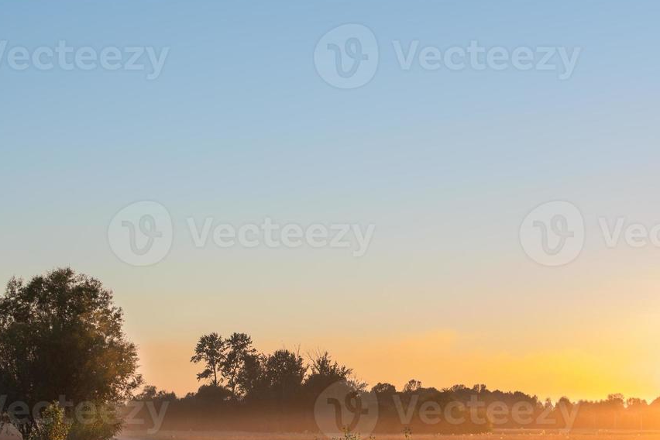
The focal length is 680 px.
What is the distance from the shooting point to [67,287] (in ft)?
127

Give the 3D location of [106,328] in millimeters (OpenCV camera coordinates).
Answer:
(-12250, 6099, 38921)

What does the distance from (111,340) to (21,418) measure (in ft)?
20.3

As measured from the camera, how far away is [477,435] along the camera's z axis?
74952 mm

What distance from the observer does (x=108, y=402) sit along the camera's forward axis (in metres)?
38.7

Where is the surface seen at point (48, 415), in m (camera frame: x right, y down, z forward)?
(-12.48, 8.80, 31.46)

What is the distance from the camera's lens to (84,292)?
38710 millimetres

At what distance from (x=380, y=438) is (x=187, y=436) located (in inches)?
1144

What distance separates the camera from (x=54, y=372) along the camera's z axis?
3594 centimetres

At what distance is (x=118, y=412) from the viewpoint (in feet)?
140

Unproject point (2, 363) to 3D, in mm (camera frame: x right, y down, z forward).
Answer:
(-16384, 7331, 35917)

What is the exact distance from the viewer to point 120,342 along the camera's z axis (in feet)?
132

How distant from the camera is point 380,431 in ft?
245

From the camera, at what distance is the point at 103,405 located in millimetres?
38475
